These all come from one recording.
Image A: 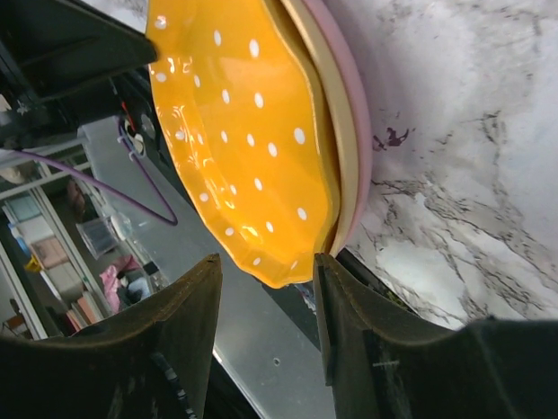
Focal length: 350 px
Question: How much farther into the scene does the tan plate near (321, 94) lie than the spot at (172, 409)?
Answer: 5.5 centimeters

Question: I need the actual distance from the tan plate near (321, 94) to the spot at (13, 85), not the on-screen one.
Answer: 19.3 centimeters

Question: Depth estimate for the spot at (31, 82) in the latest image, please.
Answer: 21.6 centimeters

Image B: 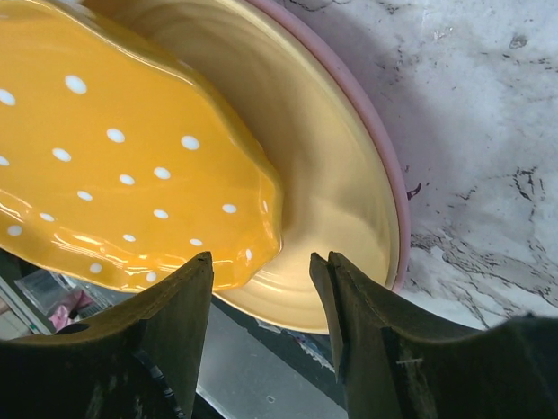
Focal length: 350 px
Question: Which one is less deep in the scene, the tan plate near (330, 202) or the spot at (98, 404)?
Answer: the spot at (98, 404)

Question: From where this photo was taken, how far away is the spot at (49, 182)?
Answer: 19.1 centimeters

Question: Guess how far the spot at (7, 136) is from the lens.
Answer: 16.7 centimeters

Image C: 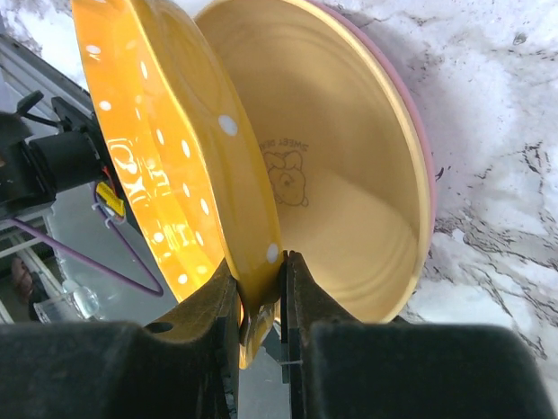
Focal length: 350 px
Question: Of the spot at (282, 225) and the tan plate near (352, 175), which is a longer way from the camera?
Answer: the spot at (282, 225)

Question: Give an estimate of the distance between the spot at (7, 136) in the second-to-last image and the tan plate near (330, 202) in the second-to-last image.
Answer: 15.6 centimeters

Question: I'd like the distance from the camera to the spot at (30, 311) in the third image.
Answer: 251.6 centimeters

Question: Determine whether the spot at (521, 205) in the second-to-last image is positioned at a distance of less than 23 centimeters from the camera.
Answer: yes

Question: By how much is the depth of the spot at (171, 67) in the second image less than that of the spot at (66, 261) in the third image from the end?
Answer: 206.5 centimeters

